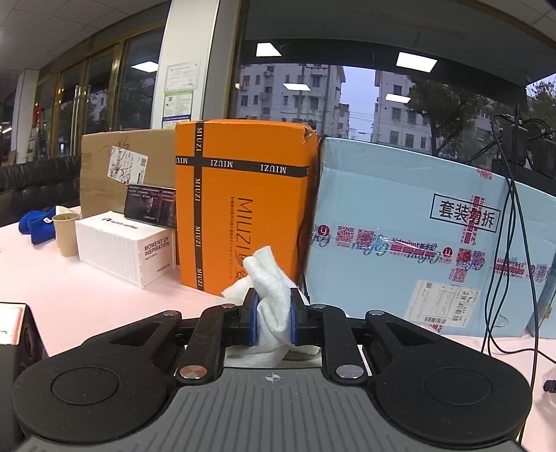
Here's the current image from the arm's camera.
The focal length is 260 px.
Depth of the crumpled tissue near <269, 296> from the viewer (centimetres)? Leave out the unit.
12.0
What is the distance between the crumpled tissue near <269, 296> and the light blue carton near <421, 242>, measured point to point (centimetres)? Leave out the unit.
33.4
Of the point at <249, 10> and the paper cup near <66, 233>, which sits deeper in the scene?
point at <249, 10>
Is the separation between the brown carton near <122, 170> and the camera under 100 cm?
Yes
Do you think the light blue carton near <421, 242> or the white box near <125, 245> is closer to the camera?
light blue carton
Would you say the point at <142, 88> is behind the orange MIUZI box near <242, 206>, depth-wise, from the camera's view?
Yes
